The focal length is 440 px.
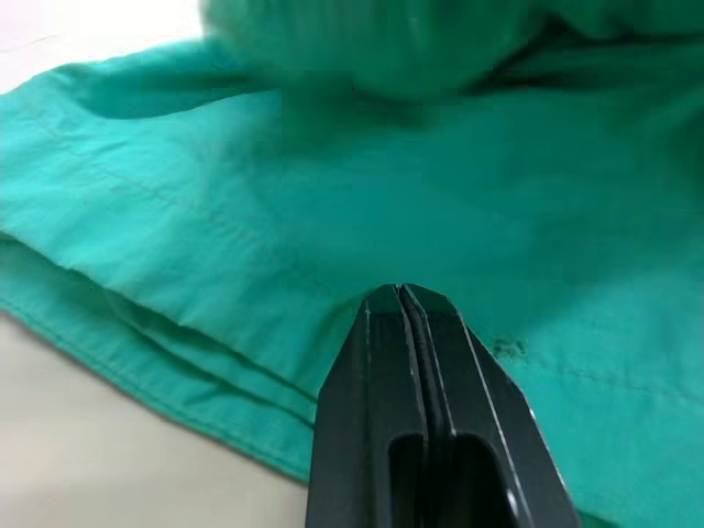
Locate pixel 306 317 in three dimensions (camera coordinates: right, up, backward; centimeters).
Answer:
(-1.0, -1.2, -9.6)

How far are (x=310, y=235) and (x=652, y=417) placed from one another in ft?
0.268

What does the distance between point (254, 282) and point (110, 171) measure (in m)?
0.062

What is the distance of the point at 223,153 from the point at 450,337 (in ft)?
0.293

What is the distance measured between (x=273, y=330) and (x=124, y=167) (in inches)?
2.86

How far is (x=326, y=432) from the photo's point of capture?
0.209 ft

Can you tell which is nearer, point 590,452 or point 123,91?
point 590,452

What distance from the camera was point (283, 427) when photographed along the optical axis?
8.6 cm

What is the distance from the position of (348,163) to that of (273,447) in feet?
0.247

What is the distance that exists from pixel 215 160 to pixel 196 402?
70 mm

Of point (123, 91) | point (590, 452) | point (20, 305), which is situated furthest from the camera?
point (123, 91)

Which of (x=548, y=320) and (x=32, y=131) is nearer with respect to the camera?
(x=548, y=320)

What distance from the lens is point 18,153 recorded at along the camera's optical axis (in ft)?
0.437

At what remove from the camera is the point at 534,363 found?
0.291 ft

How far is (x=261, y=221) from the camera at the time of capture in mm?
111

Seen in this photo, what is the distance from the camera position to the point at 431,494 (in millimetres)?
60

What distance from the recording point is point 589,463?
77 mm

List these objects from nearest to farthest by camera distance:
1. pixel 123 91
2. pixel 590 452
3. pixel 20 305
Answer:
pixel 590 452 → pixel 20 305 → pixel 123 91

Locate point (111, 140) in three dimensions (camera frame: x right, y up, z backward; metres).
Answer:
(-0.076, 0.039, -0.136)

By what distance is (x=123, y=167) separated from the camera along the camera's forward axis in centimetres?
12.6

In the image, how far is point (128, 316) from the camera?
0.323 feet

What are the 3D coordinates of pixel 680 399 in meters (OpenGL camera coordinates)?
(0.064, -0.027, -0.083)

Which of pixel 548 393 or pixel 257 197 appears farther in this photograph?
pixel 257 197
